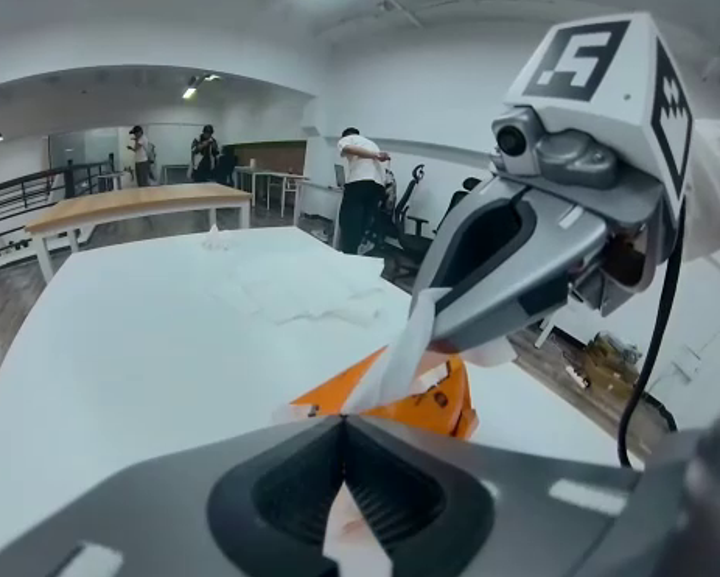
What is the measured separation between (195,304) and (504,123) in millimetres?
351

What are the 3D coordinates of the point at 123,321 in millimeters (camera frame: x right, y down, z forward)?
(-281, 35, 200)

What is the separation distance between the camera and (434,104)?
212.9 centimetres

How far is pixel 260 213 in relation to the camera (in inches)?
142.81

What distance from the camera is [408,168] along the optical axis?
2.627 meters

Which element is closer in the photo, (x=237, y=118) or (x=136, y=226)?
(x=136, y=226)

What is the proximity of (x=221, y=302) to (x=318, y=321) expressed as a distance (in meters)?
0.133

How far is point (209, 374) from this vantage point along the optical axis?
0.594 feet

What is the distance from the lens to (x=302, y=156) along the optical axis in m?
3.631

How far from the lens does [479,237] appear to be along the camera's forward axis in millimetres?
135

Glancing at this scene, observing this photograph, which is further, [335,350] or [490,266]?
[335,350]

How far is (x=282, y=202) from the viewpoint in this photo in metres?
3.632

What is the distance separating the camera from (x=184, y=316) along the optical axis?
0.237 m

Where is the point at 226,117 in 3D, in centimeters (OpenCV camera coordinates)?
(-295.7, -399.3, 423.7)

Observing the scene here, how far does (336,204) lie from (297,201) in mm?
785

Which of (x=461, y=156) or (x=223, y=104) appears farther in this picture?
(x=223, y=104)

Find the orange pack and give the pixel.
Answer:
(437, 397)

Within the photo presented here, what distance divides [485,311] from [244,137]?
5.930 m
